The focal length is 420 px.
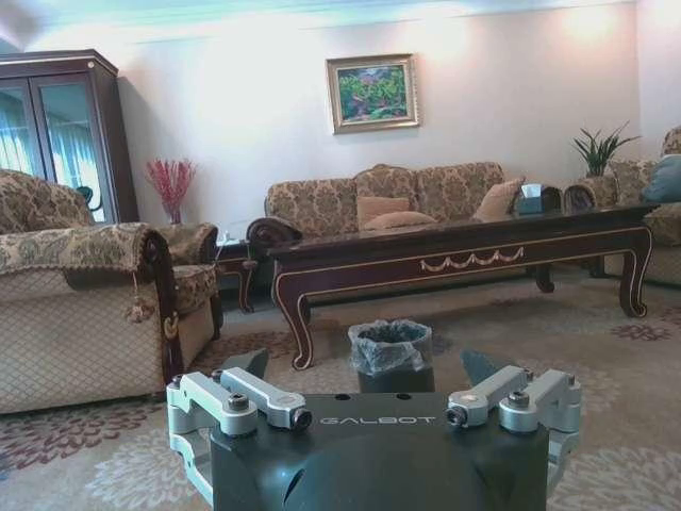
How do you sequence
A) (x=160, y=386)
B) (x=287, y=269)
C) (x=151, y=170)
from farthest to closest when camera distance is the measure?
(x=151, y=170) > (x=287, y=269) > (x=160, y=386)

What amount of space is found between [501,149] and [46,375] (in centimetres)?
385.4

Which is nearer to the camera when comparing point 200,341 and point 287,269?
point 287,269

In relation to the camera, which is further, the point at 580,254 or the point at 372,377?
the point at 580,254

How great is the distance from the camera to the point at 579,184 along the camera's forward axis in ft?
9.18

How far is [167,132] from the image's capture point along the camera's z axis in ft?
12.03

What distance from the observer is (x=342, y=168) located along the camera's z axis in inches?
151.20

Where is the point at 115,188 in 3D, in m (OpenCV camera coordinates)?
(-1.803, -0.575, 3.310)

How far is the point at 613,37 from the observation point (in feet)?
13.08

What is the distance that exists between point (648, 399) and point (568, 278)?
195.3 cm

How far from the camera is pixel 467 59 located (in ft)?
12.69

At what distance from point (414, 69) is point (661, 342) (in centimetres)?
309.2

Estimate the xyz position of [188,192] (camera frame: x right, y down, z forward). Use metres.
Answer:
(-1.369, -0.617, 3.729)

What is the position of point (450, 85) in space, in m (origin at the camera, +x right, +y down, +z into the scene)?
(1.003, -1.629, 3.870)

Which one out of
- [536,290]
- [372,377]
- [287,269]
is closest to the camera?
[372,377]

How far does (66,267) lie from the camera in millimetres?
1326

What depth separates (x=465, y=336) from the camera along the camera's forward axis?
192.8 centimetres

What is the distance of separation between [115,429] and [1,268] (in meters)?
0.63

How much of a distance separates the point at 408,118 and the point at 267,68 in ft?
4.38

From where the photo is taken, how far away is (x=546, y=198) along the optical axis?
2.28 m

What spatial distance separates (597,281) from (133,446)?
276.3 centimetres

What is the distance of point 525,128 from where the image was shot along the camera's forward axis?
156.00 inches

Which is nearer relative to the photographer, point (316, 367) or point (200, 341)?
point (316, 367)
